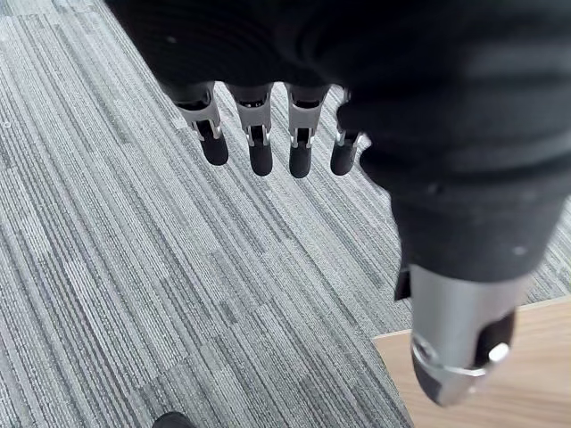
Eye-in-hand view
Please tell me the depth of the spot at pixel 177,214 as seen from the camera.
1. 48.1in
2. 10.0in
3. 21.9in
3
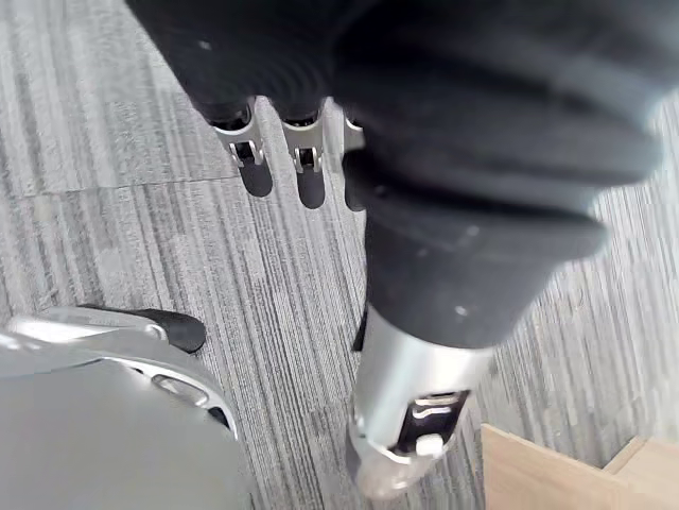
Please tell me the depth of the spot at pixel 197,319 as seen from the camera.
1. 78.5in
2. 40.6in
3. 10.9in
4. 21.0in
4
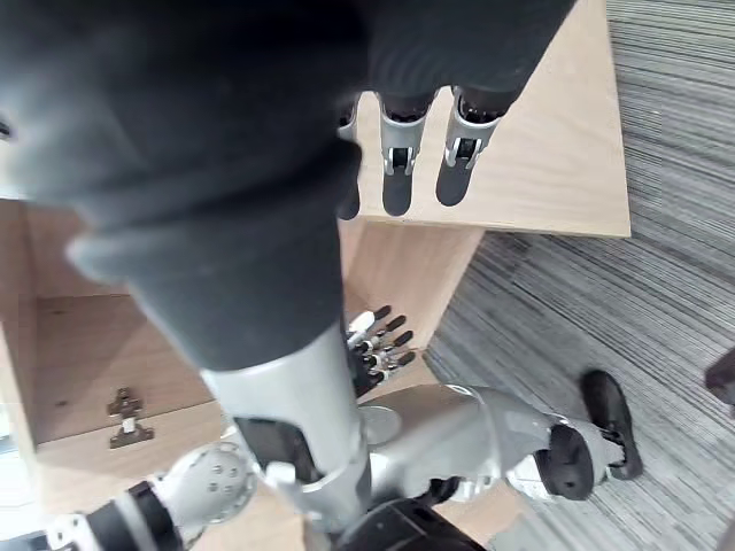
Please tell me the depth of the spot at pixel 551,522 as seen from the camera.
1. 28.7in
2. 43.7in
1
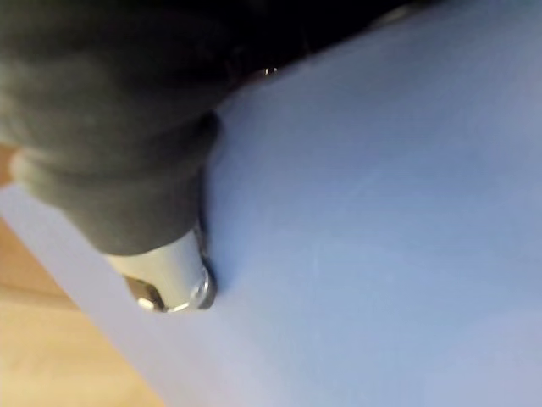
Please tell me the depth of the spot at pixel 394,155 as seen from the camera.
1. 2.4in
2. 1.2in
1
